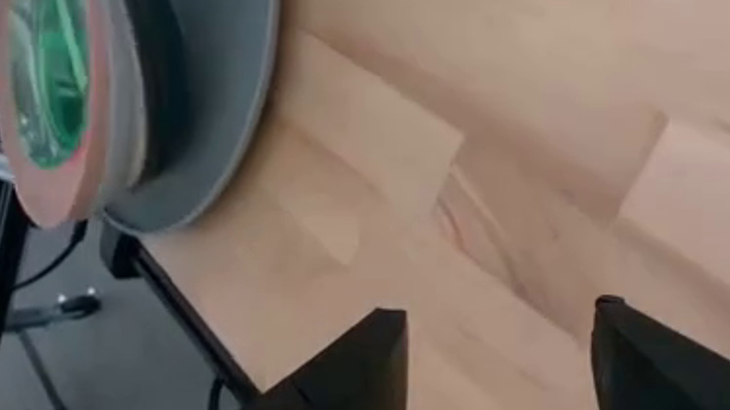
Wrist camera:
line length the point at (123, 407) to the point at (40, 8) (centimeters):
204.2
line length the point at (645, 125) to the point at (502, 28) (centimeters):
7.7
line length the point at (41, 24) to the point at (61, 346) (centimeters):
243.1
